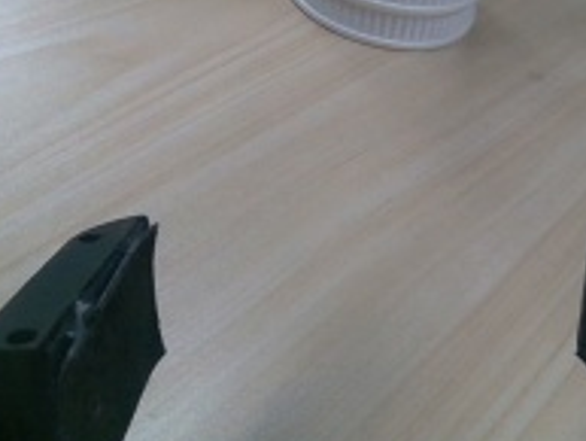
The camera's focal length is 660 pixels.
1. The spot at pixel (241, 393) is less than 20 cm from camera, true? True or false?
True
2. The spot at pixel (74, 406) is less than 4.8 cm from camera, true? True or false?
False
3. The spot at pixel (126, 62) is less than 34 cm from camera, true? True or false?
True
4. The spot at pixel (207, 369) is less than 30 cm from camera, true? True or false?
True
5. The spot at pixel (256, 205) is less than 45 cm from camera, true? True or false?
True
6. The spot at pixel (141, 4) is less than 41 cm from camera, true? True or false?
True
